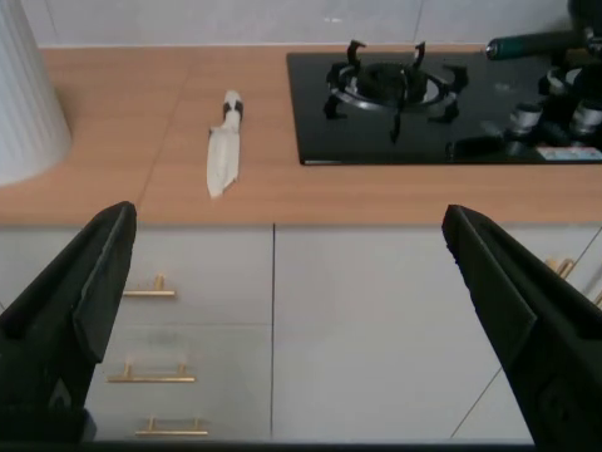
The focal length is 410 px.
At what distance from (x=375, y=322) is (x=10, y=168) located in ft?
1.686

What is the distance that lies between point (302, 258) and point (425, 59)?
0.493 metres

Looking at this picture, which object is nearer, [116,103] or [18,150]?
[18,150]

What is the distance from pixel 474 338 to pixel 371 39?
0.606 meters

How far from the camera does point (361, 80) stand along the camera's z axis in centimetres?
64.8

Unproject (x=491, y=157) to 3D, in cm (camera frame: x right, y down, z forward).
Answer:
(23.3, -8.4, 52.8)

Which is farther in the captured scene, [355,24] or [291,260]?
[355,24]

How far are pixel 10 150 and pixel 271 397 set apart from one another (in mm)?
601

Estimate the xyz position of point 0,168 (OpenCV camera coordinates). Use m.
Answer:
(-0.345, -0.066, 0.440)

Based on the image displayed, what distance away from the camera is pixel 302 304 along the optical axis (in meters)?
0.567

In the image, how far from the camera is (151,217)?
422 mm

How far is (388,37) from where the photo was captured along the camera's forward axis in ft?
2.817

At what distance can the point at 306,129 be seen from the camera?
56.0 cm

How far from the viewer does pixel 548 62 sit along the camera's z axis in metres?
0.784

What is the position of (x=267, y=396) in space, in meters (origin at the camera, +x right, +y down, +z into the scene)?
(-0.063, 0.319, 0.763)

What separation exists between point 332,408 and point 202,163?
575 millimetres

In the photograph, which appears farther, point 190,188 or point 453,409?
point 453,409

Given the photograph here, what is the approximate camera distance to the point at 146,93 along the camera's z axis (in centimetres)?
65.3

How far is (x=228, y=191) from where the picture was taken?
45.3 centimetres

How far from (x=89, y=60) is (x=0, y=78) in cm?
41.7

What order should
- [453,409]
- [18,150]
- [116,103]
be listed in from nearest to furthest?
[18,150], [116,103], [453,409]

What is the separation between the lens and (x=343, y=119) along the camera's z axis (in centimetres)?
58.5

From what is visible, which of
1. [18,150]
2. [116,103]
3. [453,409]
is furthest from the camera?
[453,409]
